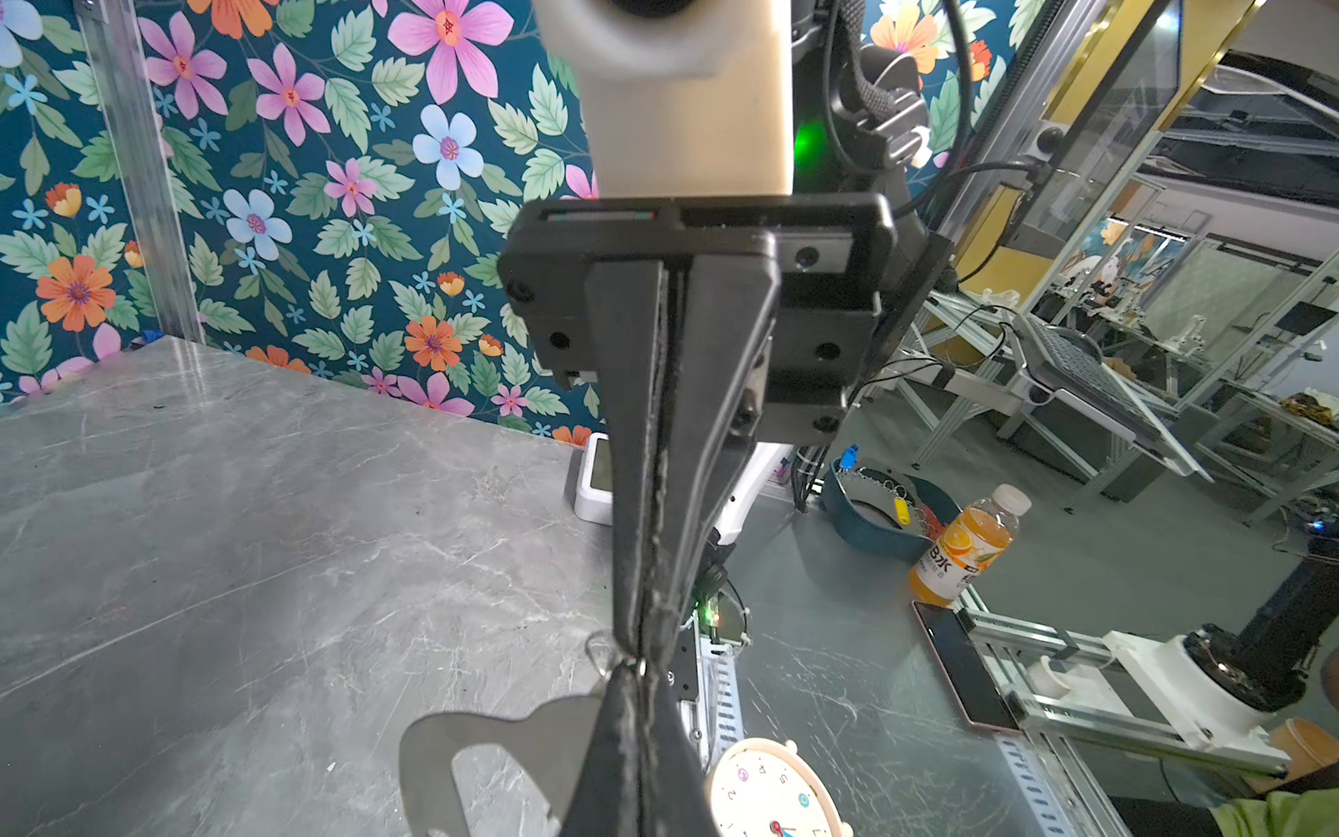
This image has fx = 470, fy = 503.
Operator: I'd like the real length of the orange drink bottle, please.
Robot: 0.203 metres
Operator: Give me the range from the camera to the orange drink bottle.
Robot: 0.641 metres
